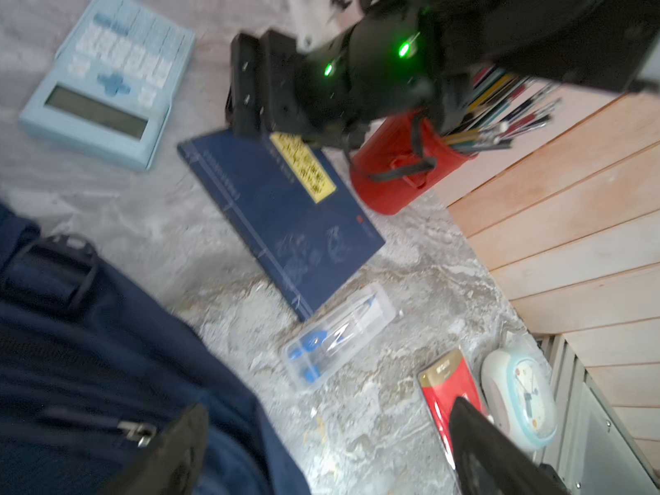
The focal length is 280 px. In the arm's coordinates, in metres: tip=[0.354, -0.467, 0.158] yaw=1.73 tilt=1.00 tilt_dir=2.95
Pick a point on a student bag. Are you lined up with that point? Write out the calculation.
Student bag: pixel (46, 364)
Spot straight below the gripper: (234, 406)
Gap right in the image: about -0.099 m
Gap up in the image: about 0.019 m
Image right, in the arm's axes = (cos(yaw), sin(yaw)) = (cos(1.73), sin(1.73)) = (-0.159, 0.987)
Image up, in the arm's axes = (-sin(yaw), cos(yaw)) = (-0.987, -0.159)
Move = gap right * image right + gap up * image up = -0.099 * (-0.159, 0.987) + 0.019 * (-0.987, -0.159) = (-0.003, -0.101) m
New position = tip + move = (0.354, -0.467) + (-0.003, -0.101) = (0.351, -0.568) m
Distance to move = sqrt((-0.003)^2 + (-0.101)^2) = 0.101 m
Lined up (within 0.02 m)? 0.101 >= 0.02, so no
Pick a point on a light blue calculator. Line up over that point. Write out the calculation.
Light blue calculator: pixel (110, 81)
Spot straight below the gripper: (234, 406)
Gap right in the image: about -0.132 m
Gap up in the image: about 0.223 m
Image right, in the arm's axes = (cos(yaw), sin(yaw)) = (cos(1.73), sin(1.73)) = (-0.159, 0.987)
Image up, in the arm's axes = (-sin(yaw), cos(yaw)) = (-0.987, -0.159)
Move = gap right * image right + gap up * image up = -0.132 * (-0.159, 0.987) + 0.223 * (-0.987, -0.159) = (-0.199, -0.166) m
New position = tip + move = (0.354, -0.467) + (-0.199, -0.166) = (0.155, -0.633) m
Distance to move = sqrt((-0.199)^2 + (-0.166)^2) = 0.259 m
Lined up before the move (within 0.02 m)? 0.259 >= 0.02, so no
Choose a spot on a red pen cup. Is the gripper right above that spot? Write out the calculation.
Red pen cup: pixel (385, 195)
Spot straight below the gripper: (234, 406)
Gap right in the image: about 0.141 m
Gap up in the image: about 0.205 m
Image right, in the arm's axes = (cos(yaw), sin(yaw)) = (cos(1.73), sin(1.73)) = (-0.159, 0.987)
Image up, in the arm's axes = (-sin(yaw), cos(yaw)) = (-0.987, -0.159)
Move = gap right * image right + gap up * image up = 0.141 * (-0.159, 0.987) + 0.205 * (-0.987, -0.159) = (-0.225, 0.107) m
New position = tip + move = (0.354, -0.467) + (-0.225, 0.107) = (0.129, -0.360) m
Distance to move = sqrt((-0.225)^2 + 0.107^2) = 0.249 m
Lined up (within 0.02 m)? 0.249 >= 0.02, so no
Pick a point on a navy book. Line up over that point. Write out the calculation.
Navy book: pixel (281, 215)
Spot straight below the gripper: (234, 406)
Gap right in the image: about 0.022 m
Gap up in the image: about 0.157 m
Image right, in the arm's axes = (cos(yaw), sin(yaw)) = (cos(1.73), sin(1.73)) = (-0.159, 0.987)
Image up, in the arm's axes = (-sin(yaw), cos(yaw)) = (-0.987, -0.159)
Move = gap right * image right + gap up * image up = 0.022 * (-0.159, 0.987) + 0.157 * (-0.987, -0.159) = (-0.158, -0.003) m
New position = tip + move = (0.354, -0.467) + (-0.158, -0.003) = (0.196, -0.470) m
Distance to move = sqrt((-0.158)^2 + (-0.003)^2) = 0.158 m
Lined up before the move (within 0.02 m)? 0.158 >= 0.02, so no
